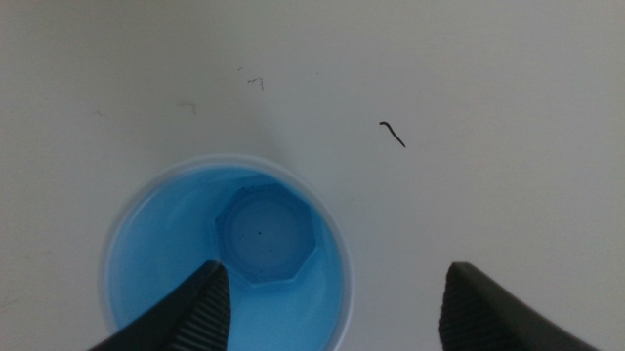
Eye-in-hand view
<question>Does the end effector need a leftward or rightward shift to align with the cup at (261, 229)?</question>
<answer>left</answer>
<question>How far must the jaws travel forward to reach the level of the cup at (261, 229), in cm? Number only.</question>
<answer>9</answer>
